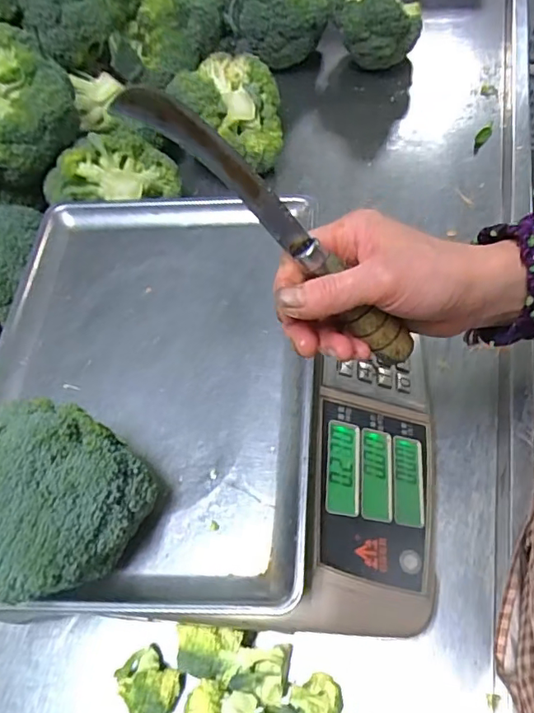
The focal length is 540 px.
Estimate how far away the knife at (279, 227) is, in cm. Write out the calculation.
Opposite edges: (128, 85), (409, 355)
Physical span across the line of sight ≈ 20.8 cm
Span in pixels = √((409 - 128)² + (355 - 85)²) = 390 px
Depth = focal length · physical span / span in pixels = 540 · 20.8 / 390 = 28.8 cm
